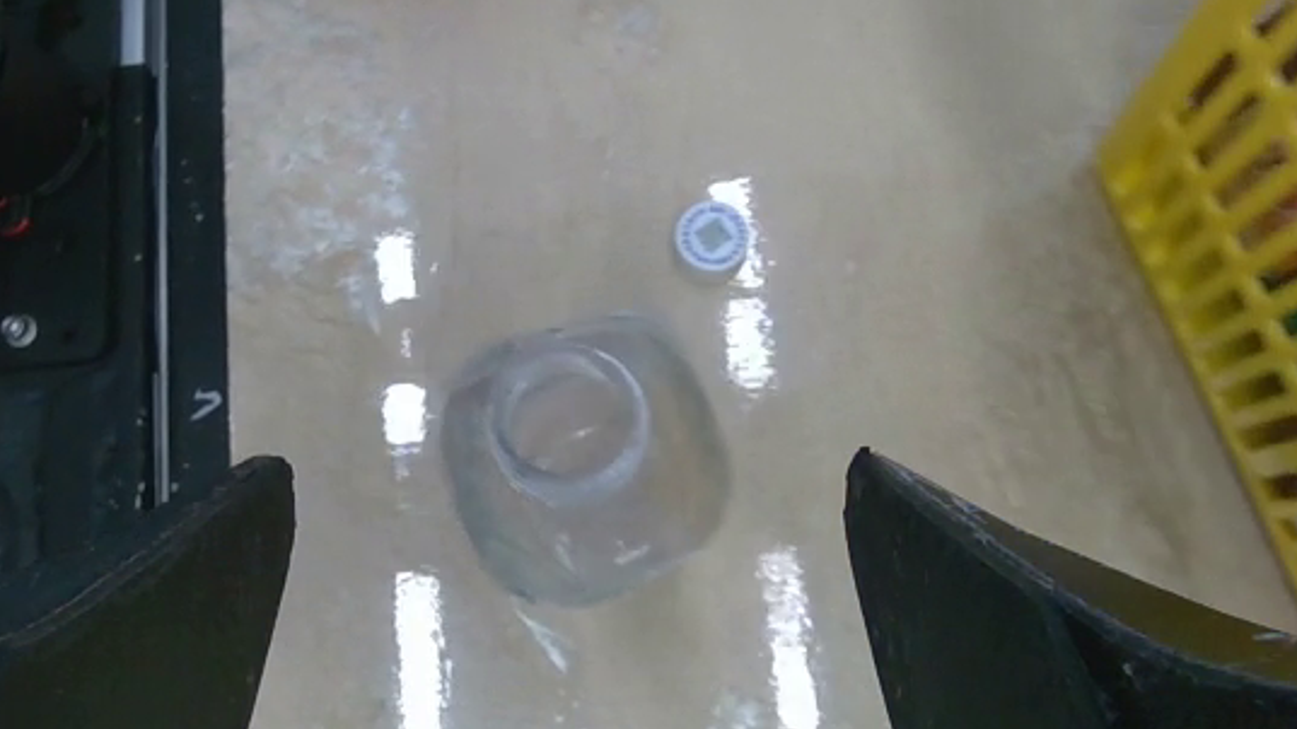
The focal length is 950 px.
the white cap at column 708, row 232 is the destination; in depth from the camera, the bottle goes farther
The side of the image the white cap at column 708, row 232 must move toward to reach the yellow basket at column 1213, row 160 is the right.
In this photo, the way the yellow basket at column 1213, row 160 must go, left or right, to reach the bottle is left.
Sliding the bottle over to the yellow basket at column 1213, row 160 would move it in the image in this vertical direction: up.
the yellow basket at column 1213, row 160 is the destination; in depth from the camera, the bottle goes farther
Along the image's vertical axis, the bottle is displaced from the white cap at column 708, row 232 in this direction: down.
